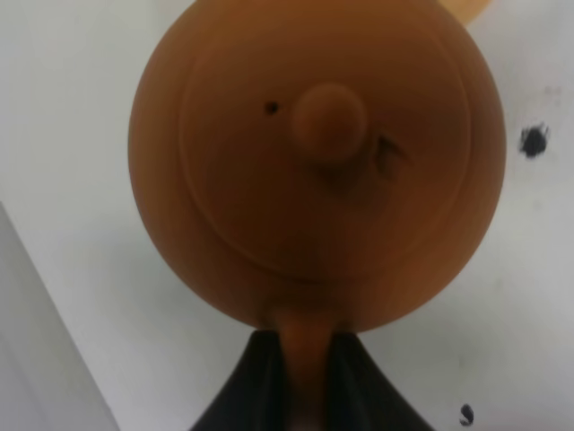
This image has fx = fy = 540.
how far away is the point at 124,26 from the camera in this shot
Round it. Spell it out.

twenty-five centimetres

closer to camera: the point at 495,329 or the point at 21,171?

the point at 495,329

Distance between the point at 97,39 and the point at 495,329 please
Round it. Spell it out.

twenty-one centimetres

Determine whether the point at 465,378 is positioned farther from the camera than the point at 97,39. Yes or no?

no

